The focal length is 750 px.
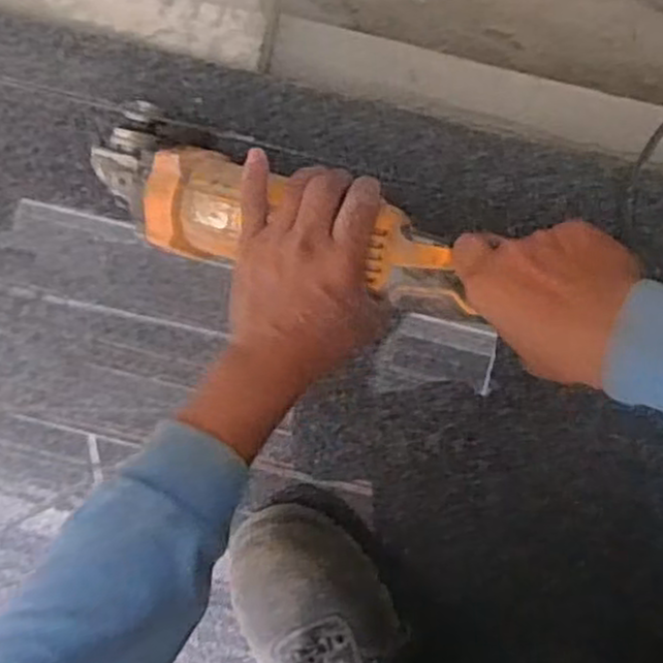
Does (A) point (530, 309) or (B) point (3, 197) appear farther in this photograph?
(B) point (3, 197)

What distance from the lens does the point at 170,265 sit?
0.638 meters

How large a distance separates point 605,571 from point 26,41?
629mm

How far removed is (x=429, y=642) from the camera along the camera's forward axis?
2.042ft

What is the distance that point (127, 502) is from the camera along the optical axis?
410mm

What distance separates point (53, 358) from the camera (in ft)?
2.244

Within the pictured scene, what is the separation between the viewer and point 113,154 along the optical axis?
0.578 m

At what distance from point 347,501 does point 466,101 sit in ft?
1.120

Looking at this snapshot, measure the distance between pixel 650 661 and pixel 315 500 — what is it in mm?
315

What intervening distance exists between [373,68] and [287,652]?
46.7cm

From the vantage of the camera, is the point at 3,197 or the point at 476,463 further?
the point at 3,197

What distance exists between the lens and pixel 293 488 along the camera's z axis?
0.623 metres

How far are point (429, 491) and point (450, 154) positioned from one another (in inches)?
10.65

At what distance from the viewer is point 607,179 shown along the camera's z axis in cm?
54.7

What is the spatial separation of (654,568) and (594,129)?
367mm

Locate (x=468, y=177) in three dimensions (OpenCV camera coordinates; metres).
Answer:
(0.108, -0.118, 0.576)

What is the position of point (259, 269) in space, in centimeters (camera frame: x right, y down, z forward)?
(-3.9, -3.7, 47.7)

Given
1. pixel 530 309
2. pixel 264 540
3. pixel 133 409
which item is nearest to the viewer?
pixel 530 309

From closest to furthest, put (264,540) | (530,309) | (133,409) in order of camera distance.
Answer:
1. (530,309)
2. (264,540)
3. (133,409)

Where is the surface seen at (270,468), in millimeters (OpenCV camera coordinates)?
(-45, 112, 624)

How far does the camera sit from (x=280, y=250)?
469 mm

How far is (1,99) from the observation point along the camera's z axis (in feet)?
2.174
